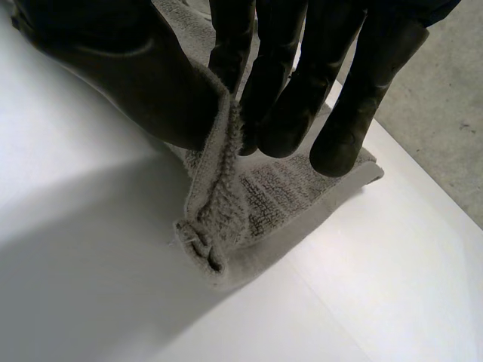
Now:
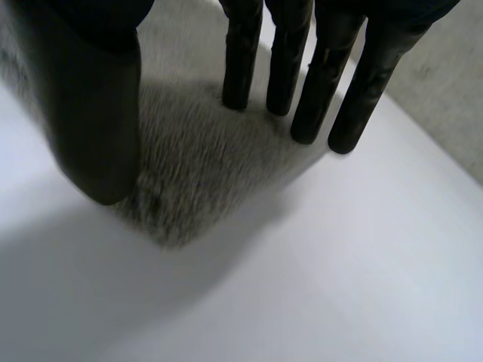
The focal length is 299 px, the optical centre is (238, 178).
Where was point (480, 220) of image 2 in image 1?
[418, 195]
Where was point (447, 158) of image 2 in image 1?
[396, 145]
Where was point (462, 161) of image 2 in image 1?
[409, 148]
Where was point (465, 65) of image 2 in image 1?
[409, 61]
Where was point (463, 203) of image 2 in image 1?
[404, 180]
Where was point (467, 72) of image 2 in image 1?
[411, 67]
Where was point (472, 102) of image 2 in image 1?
[416, 94]
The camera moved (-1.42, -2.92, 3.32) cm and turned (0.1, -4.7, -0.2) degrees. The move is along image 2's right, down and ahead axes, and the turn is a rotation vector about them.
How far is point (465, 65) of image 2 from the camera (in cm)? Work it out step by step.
In image 1: (409, 61)
Lens distortion: small
With the camera's turn undone = (409, 61) rotated by (-0.1, 4.7, 0.2) degrees = (444, 56)
Parallax in x = 444 - 465 = -21 px
Pixels from centre = 444 - 238 = 206 px
Depth = (focal length * move right - pixels from centre * move ahead) / parallax = (299 * (-1.42) - 206 * 3.32) / (-21) = (-424.58 - 683.92) / (-21) = -1108.5 / (-21) = 52.8 cm
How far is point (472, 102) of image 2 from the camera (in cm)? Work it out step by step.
In image 1: (416, 94)
Lens distortion: small
With the camera's turn undone = (416, 94) rotated by (-0.1, 4.7, 0.2) degrees = (451, 91)
Parallax in x = 451 - 472 = -21 px
Pixels from centre = 451 - 238 = 213 px
Depth = (focal length * move right - pixels from centre * move ahead) / parallax = (299 * (-1.42) - 213 * 3.32) / (-21) = (-424.58 - 707.16) / (-21) = -1131.74 / (-21) = 53.9 cm
